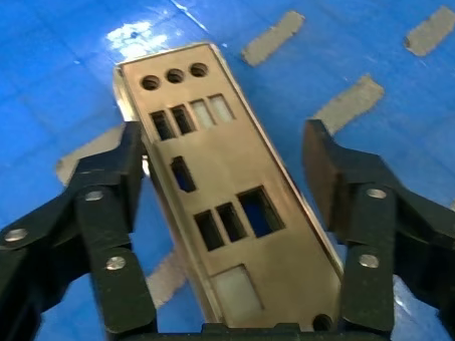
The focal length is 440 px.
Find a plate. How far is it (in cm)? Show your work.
Location: (219, 187)
Edge pixels: (166, 218), (284, 166)
Apparent size = √((284 − 166)² + (218 − 166)²) = 129 px
Actual size ≈ 4.6 cm
Distance = focal length × actual size / apparent size = 440 × 4.6 / 129 = 15.7 cm
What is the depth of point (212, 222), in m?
0.15
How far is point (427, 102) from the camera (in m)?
0.19
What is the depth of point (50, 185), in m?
0.16
